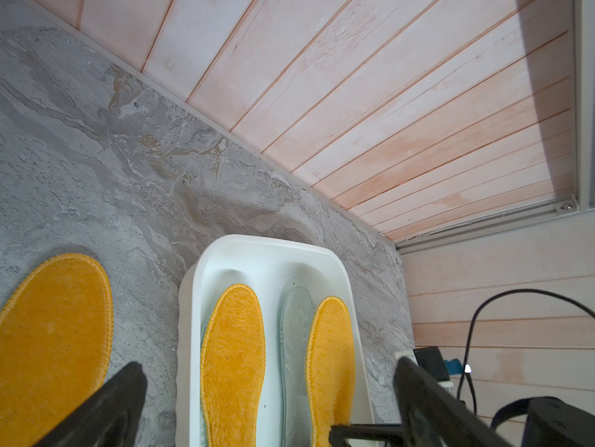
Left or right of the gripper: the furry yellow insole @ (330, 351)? right
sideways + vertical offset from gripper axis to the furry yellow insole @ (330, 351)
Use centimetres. 7.2 to the right / 17.2 down
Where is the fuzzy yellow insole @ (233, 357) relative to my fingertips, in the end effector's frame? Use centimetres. 3.8 to the left / 14.1 down / 11.3 forward
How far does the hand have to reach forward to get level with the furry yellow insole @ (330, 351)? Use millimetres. 145
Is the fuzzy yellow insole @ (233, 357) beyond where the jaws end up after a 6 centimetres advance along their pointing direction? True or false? true
